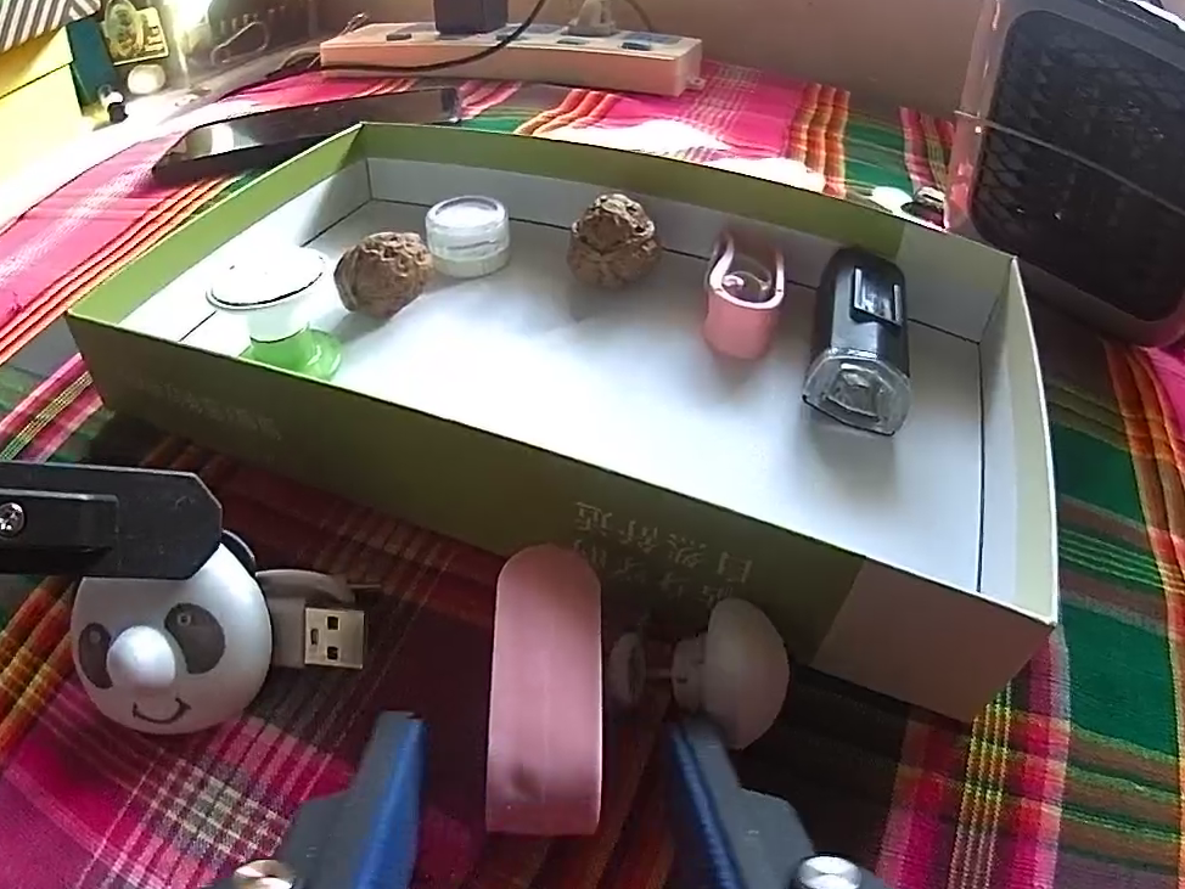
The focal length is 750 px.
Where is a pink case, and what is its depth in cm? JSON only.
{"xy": [545, 676], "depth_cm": 11.8}
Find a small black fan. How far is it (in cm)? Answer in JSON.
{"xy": [1106, 128], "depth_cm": 17.3}
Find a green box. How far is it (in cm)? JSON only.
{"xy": [526, 408], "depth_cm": 19.1}
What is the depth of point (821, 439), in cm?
18.2
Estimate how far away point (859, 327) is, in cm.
17.9
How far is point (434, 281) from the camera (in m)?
0.232
